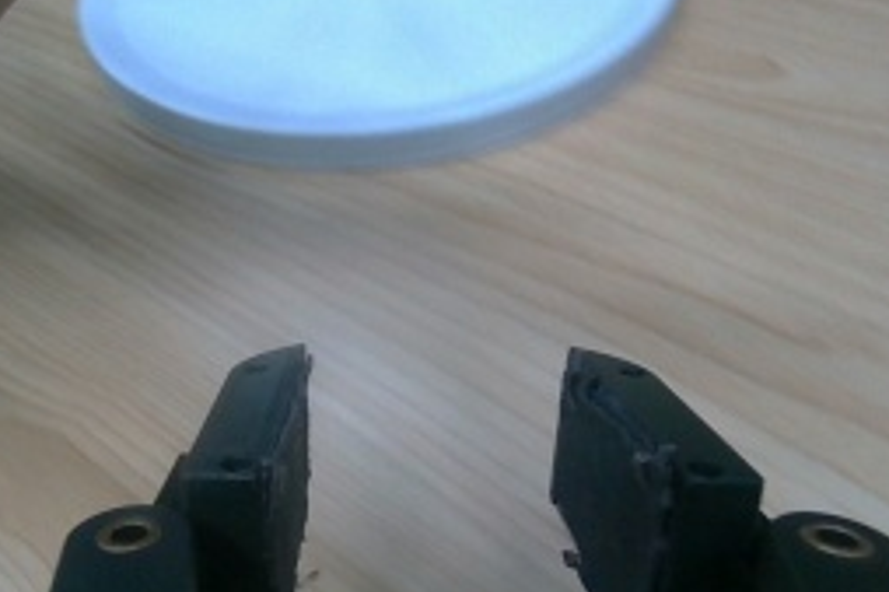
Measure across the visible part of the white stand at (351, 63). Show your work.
Actual size ≈ 16.5 cm
Opposite edges: (99, 63), (631, 63)
Apparent size = 631 - 99 = 532 px
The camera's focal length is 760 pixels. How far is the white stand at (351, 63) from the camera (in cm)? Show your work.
Distance = focal length * actual size / apparent size = 760 * 16.5 / 532 = 23.6 cm
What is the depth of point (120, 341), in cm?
18.9
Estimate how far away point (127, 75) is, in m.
0.239
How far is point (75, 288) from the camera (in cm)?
20.1
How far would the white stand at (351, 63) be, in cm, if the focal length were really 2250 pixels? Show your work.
Distance = focal length * actual size / apparent size = 2250 * 16.5 / 532 = 69.8 cm
